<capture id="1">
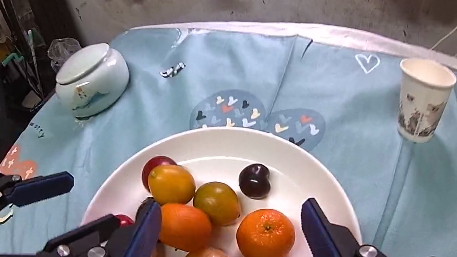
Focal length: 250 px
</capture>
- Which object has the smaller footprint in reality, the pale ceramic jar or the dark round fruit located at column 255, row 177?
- the dark round fruit
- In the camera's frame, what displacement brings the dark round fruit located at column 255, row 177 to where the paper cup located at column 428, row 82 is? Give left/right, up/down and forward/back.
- 0.176 meters to the right, then 0.092 meters up, then 0.036 meters back
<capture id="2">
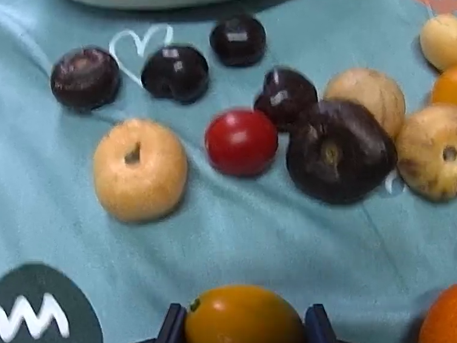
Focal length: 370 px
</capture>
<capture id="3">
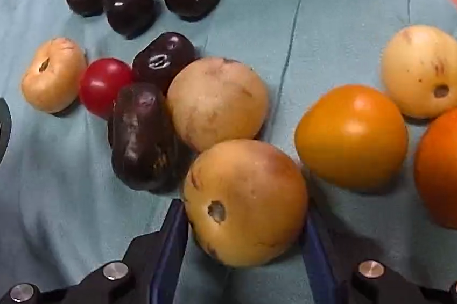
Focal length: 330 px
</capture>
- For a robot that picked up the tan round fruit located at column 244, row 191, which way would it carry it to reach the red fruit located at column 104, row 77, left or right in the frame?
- left
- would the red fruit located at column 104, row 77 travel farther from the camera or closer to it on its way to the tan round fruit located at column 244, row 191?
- closer
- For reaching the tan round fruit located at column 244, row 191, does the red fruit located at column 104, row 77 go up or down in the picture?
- down
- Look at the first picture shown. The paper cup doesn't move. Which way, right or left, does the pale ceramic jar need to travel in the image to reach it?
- right
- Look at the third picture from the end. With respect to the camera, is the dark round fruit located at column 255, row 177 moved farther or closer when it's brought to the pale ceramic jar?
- farther
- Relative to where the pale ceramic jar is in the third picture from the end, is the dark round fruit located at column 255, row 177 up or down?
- down
